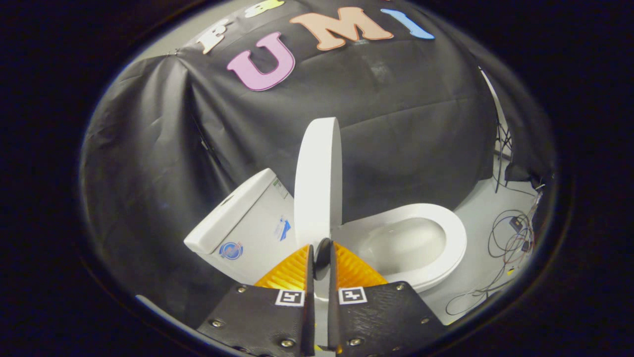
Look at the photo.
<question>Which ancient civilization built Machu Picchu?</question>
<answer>The Inca built Machu Picchu.</answer>
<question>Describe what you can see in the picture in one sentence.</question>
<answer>A gripper with orange fingers is in front of a white toilet with its lid up, with a black sheet and colourful letters behind it and cables on the floor to the right.</answer>
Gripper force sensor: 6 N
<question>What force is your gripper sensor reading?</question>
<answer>6 N</answer>
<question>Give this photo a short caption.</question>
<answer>Gripper above a white toilet</answer>
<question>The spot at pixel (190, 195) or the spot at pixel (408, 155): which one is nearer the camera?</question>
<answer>The spot at pixel (190, 195), I think.</answer>
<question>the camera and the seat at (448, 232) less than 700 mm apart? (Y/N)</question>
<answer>Y.</answer>
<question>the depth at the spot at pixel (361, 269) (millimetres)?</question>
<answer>93 mm, roughly.</answer>
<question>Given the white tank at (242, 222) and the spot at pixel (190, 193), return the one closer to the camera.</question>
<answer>the white tank at (242, 222)</answer>
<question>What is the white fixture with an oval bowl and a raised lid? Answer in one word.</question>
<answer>Toilet</answer>
